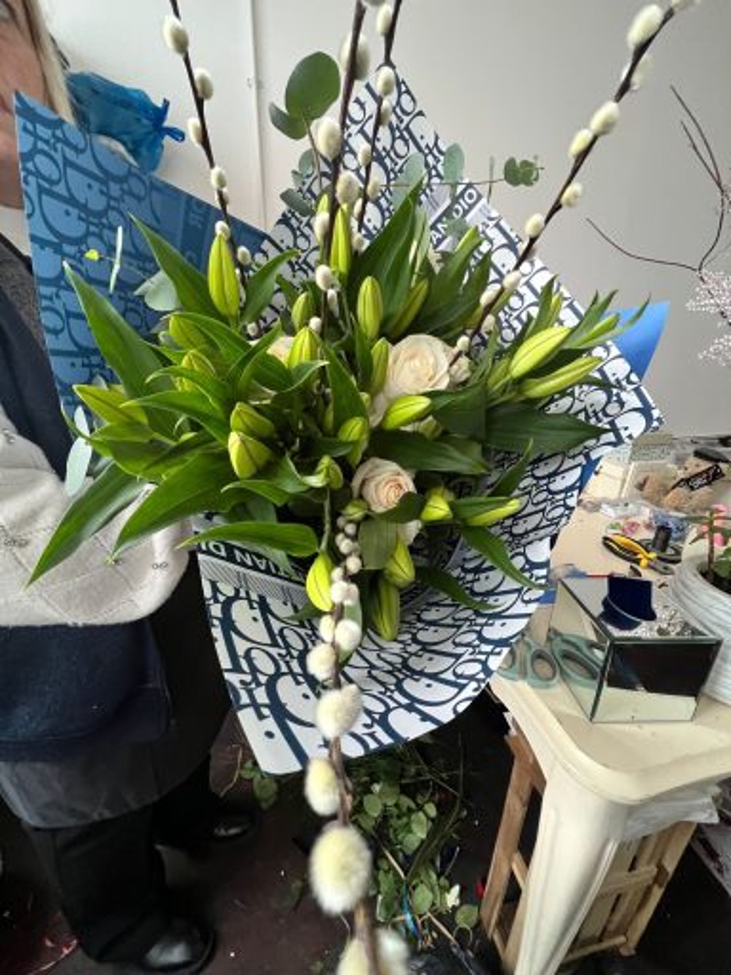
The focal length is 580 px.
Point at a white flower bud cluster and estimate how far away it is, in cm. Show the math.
Pixel: (339, 869)
Edge pixels: (337, 913), (343, 827)
Apparent size = √((343 - 337)² + (913 - 827)²) = 86 px
Physical size ≈ 4.4 cm
Distance = focal length × physical size / apparent size = 580 × 4.4 / 86 = 29.7 cm
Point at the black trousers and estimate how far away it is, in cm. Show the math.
Pixel: (124, 869)
Edge pixels: (73, 930), (208, 760)
Apparent size = √((208 - 73)² + (930 - 760)²) = 217 px
Physical size ≈ 37.2 cm
Distance = focal length × physical size / apparent size = 580 × 37.2 / 217 = 99.4 cm
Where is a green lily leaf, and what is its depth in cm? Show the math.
Pixel: (118, 341)
Edge pixels: (67, 267), (153, 389)
Apparent size = √((153 - 67)² + (389 - 267)²) = 149 px
Physical size ≈ 11.9 cm
Distance = focal length × physical size / apparent size = 580 × 11.9 / 149 = 46.3 cm
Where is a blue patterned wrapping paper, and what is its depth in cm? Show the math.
Pixel: (254, 583)
Edge pixels: (31, 103), (465, 703)
Apparent size = √((465 - 31)² + (703 - 103)²) = 741 px
Physical size ≈ 62.3 cm
Distance = focal length × physical size / apparent size = 580 × 62.3 / 741 = 48.8 cm
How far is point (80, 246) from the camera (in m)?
0.492
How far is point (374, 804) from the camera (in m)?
0.957
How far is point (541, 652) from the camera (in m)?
0.854
